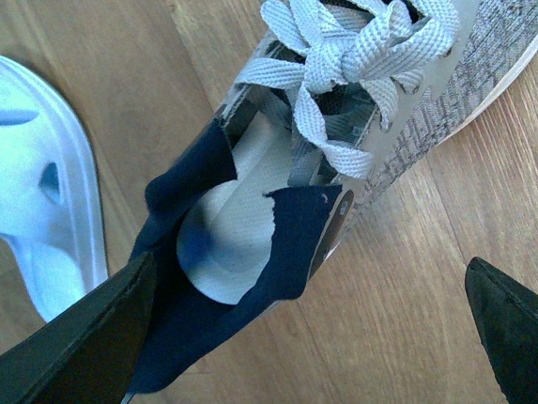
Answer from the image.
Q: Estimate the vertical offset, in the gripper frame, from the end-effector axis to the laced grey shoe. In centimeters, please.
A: up: 5.3
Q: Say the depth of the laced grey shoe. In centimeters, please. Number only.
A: 8.6
